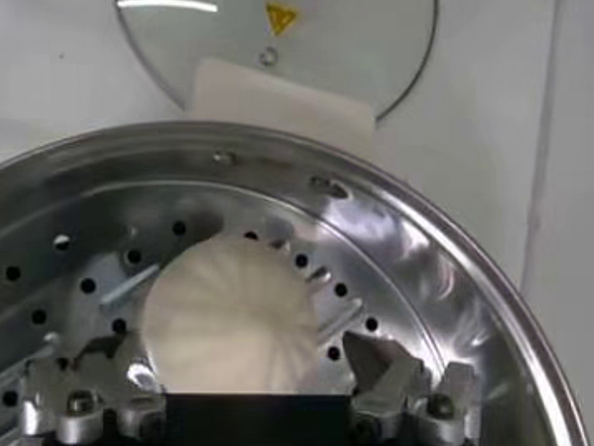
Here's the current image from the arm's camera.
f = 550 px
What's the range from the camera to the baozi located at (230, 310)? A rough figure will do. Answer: Its depth is about 22 centimeters.
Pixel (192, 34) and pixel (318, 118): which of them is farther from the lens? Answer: Pixel (192, 34) is the more distant one.
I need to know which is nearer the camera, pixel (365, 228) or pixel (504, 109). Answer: Pixel (365, 228), I think.
